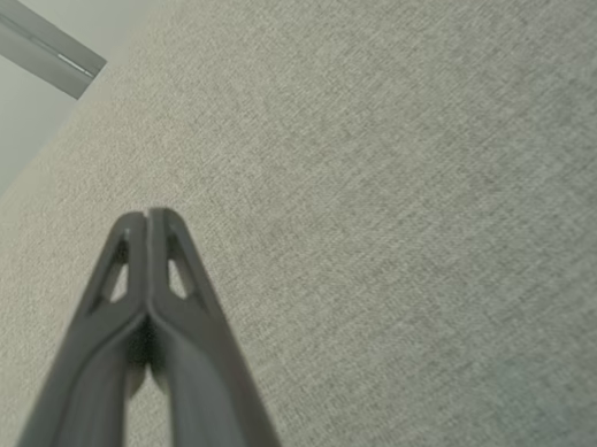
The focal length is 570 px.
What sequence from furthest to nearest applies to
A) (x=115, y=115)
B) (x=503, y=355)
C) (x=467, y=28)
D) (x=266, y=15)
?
(x=115, y=115), (x=266, y=15), (x=467, y=28), (x=503, y=355)

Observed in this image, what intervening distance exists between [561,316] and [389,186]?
61mm

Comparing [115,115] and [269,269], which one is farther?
[115,115]

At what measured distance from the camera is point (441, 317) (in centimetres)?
17.3

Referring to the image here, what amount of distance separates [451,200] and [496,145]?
2.0 centimetres

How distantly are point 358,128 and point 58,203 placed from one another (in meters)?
0.217

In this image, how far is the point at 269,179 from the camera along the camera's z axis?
230 mm

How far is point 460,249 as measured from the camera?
6.98 inches

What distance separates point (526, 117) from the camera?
0.181 meters

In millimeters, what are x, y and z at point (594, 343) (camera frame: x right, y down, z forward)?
(64, 26, 153)

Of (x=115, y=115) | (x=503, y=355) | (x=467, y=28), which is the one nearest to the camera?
(x=503, y=355)

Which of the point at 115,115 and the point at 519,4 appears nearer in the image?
the point at 519,4

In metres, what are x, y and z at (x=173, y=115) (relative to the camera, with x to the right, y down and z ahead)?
(-0.065, -0.057, 0.295)

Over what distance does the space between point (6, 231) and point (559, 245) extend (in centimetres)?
35.9

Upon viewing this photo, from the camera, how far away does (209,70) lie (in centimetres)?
29.2

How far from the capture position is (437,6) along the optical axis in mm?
214

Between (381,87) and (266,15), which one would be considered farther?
(266,15)

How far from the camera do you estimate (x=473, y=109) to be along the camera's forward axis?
0.191 m

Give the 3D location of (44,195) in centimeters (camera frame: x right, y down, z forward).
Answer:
(-17.3, -1.8, 36.8)

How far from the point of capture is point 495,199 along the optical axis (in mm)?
177

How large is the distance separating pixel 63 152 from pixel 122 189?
0.115 m

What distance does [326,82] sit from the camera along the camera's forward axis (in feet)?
0.765

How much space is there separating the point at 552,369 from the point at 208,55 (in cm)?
21.4
